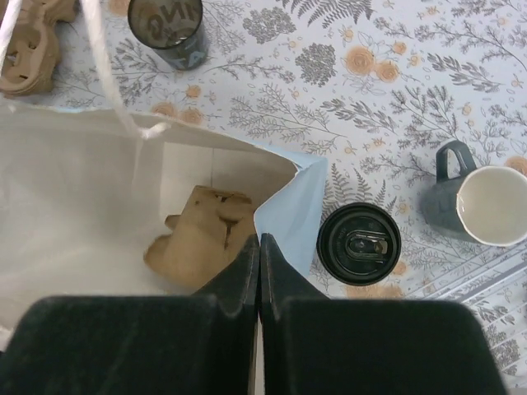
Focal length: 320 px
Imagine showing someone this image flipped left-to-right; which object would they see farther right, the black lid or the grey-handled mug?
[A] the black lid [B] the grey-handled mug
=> A
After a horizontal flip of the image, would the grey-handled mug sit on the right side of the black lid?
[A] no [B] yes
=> A
